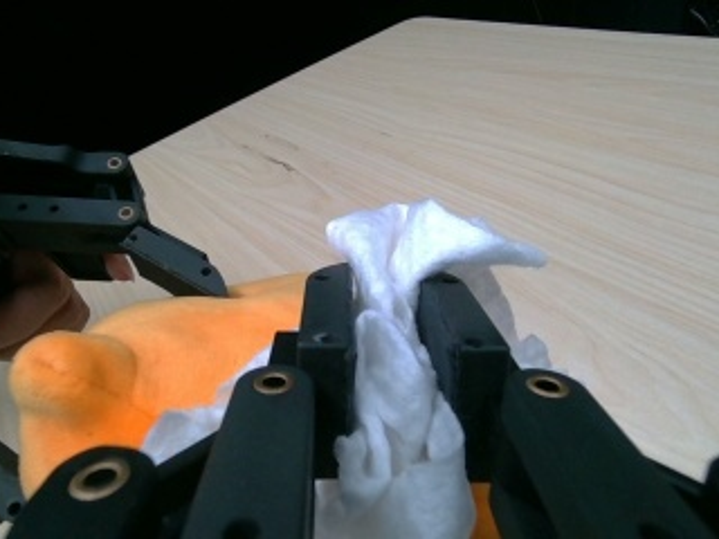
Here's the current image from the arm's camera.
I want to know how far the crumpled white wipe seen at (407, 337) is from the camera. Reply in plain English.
The depth of the crumpled white wipe seen at (407, 337) is 0.091 meters.

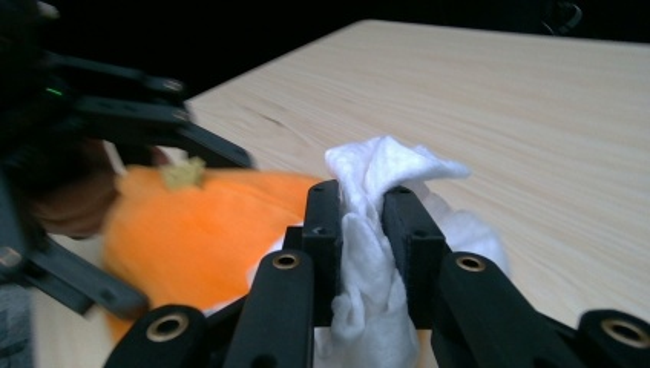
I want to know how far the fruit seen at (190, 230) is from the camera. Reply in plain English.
The depth of the fruit seen at (190, 230) is 0.105 meters.

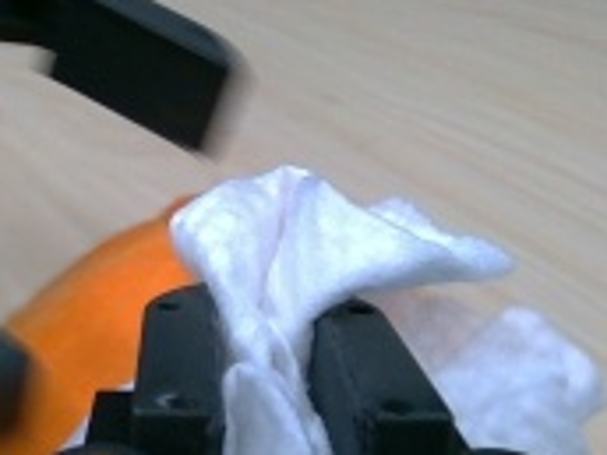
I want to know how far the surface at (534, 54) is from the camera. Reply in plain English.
The depth of the surface at (534, 54) is 0.445 meters.

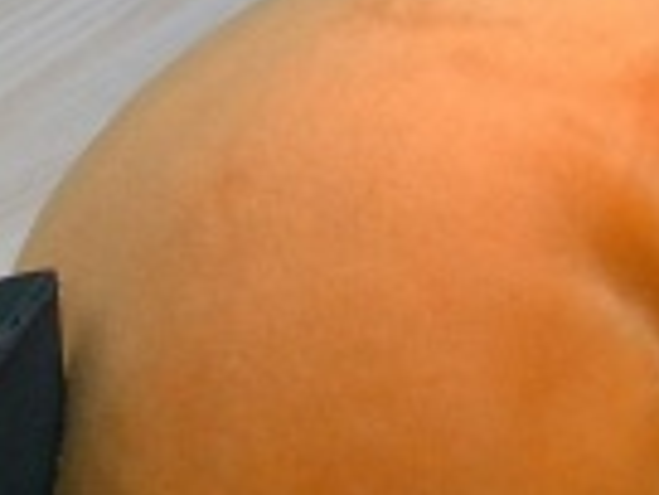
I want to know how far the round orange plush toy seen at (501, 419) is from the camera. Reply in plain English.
The depth of the round orange plush toy seen at (501, 419) is 0.086 meters.

